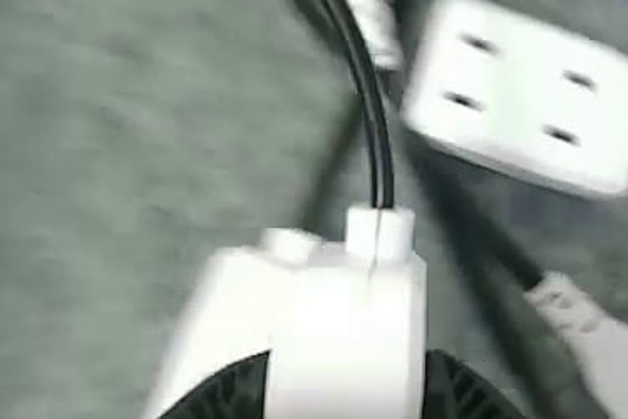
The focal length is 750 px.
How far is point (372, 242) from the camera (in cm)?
12.5
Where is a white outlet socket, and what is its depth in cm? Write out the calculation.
Pixel: (536, 86)
Opposite edges: (519, 177), (571, 34)
Span in the image = √((571 − 519)² + (177 − 34)²) = 152 px
Real span ≈ 3.2 cm
Depth = focal length × real span / span in the image = 750 × 3.2 / 152 = 15.8 cm
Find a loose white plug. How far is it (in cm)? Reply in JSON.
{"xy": [622, 381], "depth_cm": 17.0}
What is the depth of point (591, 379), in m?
0.17
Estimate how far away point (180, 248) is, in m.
0.18
